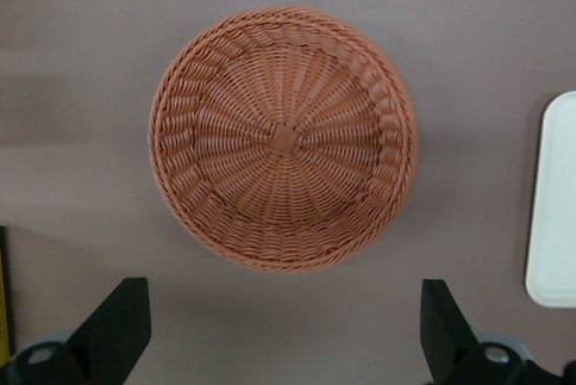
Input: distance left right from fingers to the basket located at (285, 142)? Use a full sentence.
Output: For the fingers to line up with the basket located at (285, 142), the hand should shift 3.0cm left.
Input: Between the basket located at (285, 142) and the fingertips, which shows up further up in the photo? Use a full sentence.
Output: The basket located at (285, 142) is further up in the photo.
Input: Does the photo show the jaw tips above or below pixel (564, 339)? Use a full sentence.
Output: In the photo, the jaw tips are above pixel (564, 339).
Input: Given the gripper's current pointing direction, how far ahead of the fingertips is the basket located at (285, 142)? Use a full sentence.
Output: Along the gripper's pointing direction, the basket located at (285, 142) lies ahead of the fingertips by 37.9cm.
